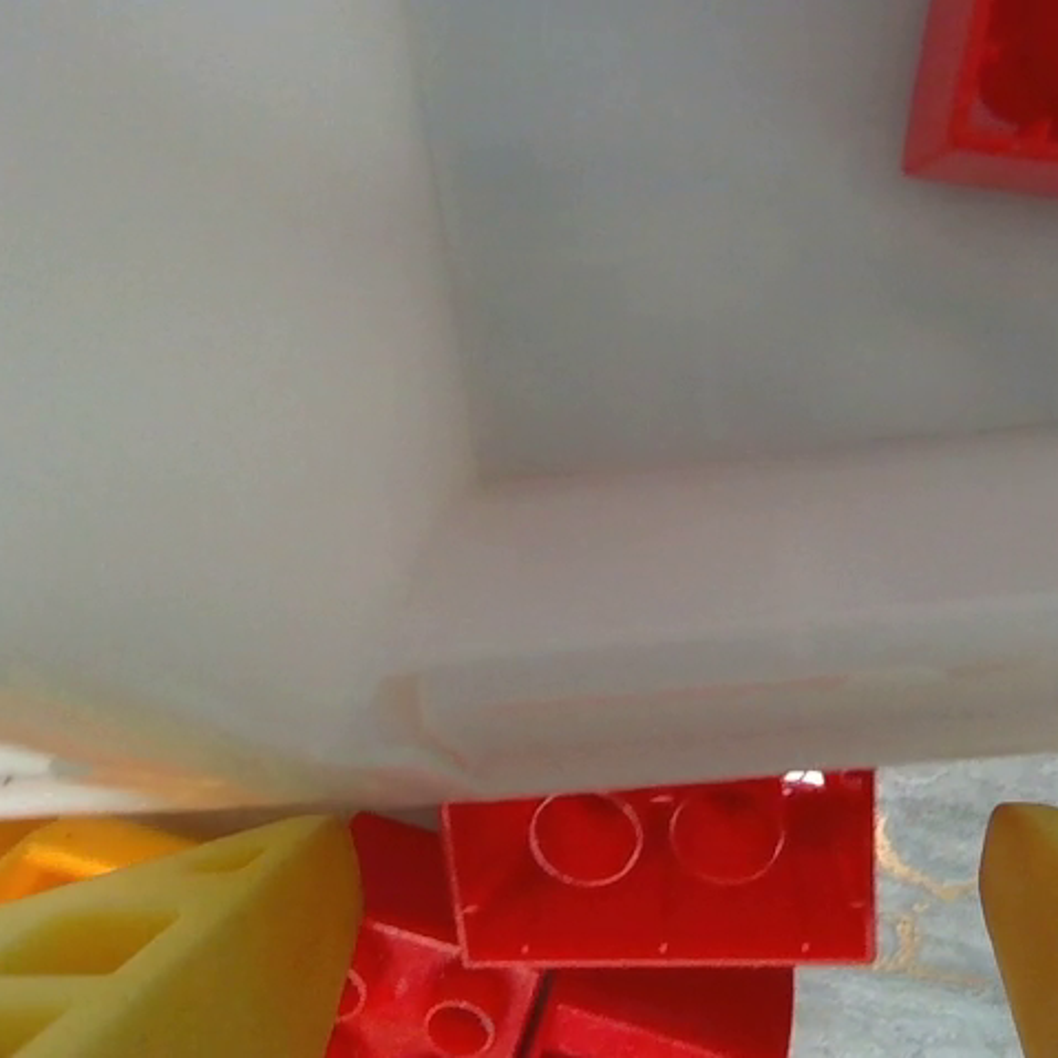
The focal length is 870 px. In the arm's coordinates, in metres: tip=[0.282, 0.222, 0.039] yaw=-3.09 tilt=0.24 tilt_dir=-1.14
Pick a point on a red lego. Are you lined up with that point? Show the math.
Red lego: pixel (734, 871)
Going straight down, the gripper lands at: (672, 842)
Offset right in the picture ≈ 0.007 m
Offset up in the picture ≈ -0.003 m
Picture right, in the arm's axes = (cos(yaw), sin(yaw)) = (cos(-3.09), sin(-3.09)) = (-0.999, -0.052)
Picture up, in the arm's axes = (-sin(yaw), cos(yaw)) = (0.052, -0.999)
Move = offset right × picture right + offset up × picture up = 0.007 × (-0.999, -0.052) + (-0.003) × (0.052, -0.999) = (-0.007, 0.003) m
Target = tip + move = (0.282, 0.222) + (-0.007, 0.003) = (0.275, 0.225) m
Distance to move = √((-0.007)² + 0.003²) = 0.008 m
Lined up (within 0.02 m)? 0.008 < 0.02, so yes
